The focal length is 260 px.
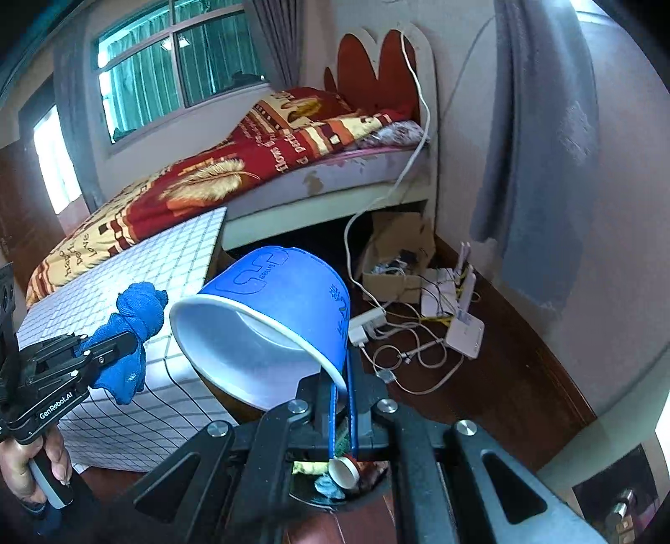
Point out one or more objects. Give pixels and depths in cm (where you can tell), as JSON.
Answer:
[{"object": "blue paper cup", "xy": [268, 322]}, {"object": "trash bin", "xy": [335, 481], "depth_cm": 40.1}]

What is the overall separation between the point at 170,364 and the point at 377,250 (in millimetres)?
873

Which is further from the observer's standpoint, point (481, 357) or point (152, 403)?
point (481, 357)

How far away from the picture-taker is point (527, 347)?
2.000ft

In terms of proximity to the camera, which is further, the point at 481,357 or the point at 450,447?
the point at 481,357

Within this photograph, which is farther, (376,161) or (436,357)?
(376,161)

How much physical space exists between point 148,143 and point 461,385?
8.461 ft

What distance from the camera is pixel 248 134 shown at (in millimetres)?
1352

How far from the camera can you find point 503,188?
43.5cm

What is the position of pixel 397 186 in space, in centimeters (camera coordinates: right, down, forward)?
(20.4, -34.9, 81.8)

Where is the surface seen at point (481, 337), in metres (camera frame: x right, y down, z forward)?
(0.434, 0.148, 0.682)

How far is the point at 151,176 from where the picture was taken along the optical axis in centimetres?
127.7

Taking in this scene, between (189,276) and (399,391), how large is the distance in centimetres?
56.7

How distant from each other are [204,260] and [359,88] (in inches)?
48.47

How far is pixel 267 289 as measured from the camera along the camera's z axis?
0.313 ft

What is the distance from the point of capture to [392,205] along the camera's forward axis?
2.905 feet

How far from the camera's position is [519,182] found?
36.3cm

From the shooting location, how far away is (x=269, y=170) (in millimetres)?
668
